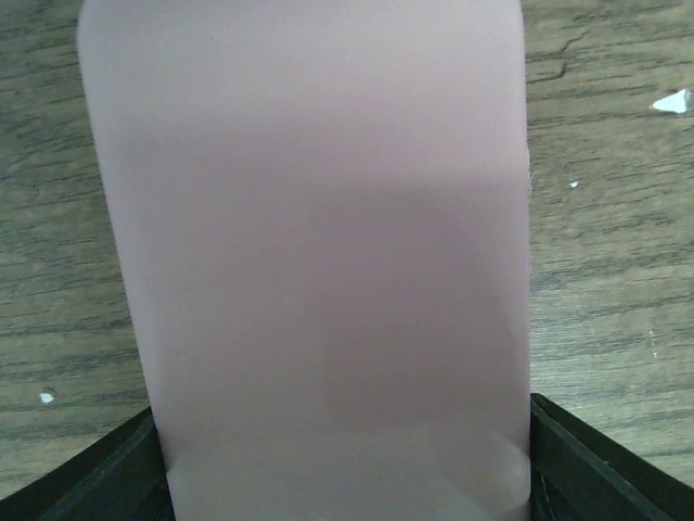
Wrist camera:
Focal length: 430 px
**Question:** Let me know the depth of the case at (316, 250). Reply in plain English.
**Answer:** The case at (316, 250) has a depth from the camera of 70 mm.

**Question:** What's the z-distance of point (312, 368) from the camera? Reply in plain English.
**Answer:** The distance from the camera to point (312, 368) is 73 mm.

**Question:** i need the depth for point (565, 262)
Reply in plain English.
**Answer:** The camera depth at point (565, 262) is 103 mm.

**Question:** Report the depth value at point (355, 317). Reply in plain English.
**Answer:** In this image, the depth of point (355, 317) is roughly 72 mm.

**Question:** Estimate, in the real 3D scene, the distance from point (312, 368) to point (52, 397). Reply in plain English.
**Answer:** The Euclidean distance from point (312, 368) to point (52, 397) measures 75 mm.

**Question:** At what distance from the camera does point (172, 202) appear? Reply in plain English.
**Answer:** Measured from the camera, point (172, 202) is 68 mm away.

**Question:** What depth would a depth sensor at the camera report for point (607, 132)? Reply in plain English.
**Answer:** Point (607, 132) has a depth from the camera of 97 mm.

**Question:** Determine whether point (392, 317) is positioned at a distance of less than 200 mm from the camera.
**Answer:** Yes

